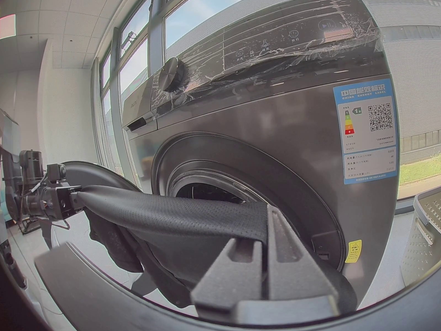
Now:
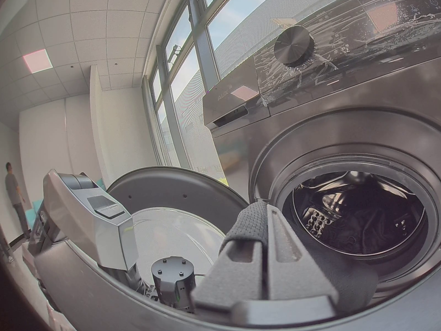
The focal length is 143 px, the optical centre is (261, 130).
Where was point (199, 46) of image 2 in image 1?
[151, 39]
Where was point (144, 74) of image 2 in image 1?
[96, 56]
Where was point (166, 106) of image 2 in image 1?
[111, 95]
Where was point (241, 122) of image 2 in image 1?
[143, 130]
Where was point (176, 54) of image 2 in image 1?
[130, 41]
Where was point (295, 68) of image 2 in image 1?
[170, 93]
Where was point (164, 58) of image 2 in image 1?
[119, 43]
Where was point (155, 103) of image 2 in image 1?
[102, 89]
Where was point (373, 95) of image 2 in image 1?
[216, 125]
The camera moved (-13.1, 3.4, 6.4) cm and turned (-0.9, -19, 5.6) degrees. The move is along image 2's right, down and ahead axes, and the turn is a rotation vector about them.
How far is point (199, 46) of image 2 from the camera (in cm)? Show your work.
Match in image 1: (151, 39)
Lens distortion: too large to triangulate
Depth ≈ 129.8 cm
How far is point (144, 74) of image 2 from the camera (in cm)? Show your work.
Match in image 1: (96, 56)
Lens distortion: too large to triangulate
Depth ≈ 306.9 cm
